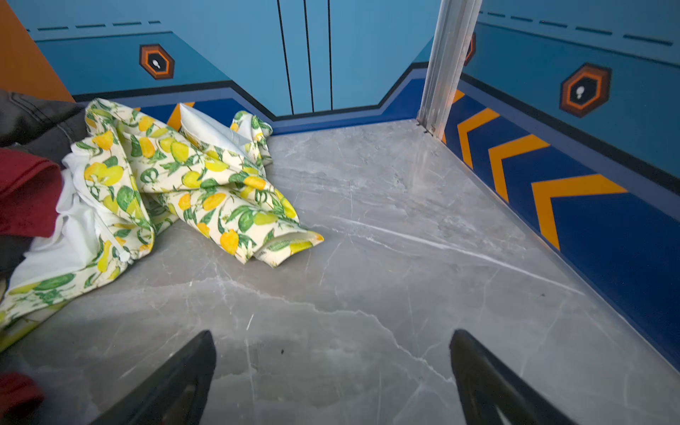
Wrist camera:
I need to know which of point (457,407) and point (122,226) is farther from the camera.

Point (122,226)

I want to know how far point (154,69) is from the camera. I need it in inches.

Around 14.0 in

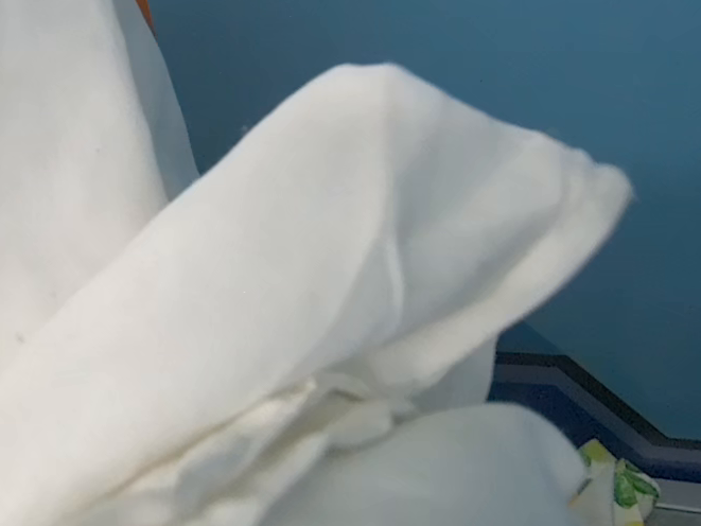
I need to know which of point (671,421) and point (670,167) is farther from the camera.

Point (671,421)

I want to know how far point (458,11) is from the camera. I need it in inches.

Around 15.9 in

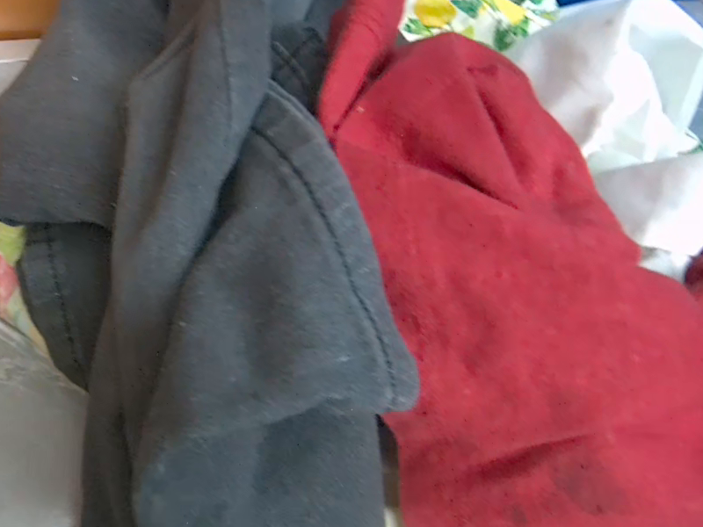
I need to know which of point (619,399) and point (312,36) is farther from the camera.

Point (312,36)

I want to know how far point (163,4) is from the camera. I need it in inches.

Around 12.9 in

